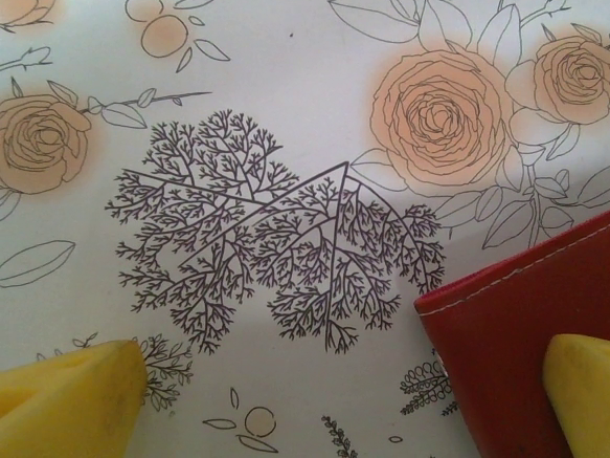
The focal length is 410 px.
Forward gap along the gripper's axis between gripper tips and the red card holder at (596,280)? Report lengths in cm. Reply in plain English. It's 0.8cm.
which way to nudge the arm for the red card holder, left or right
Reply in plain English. Easy: right.
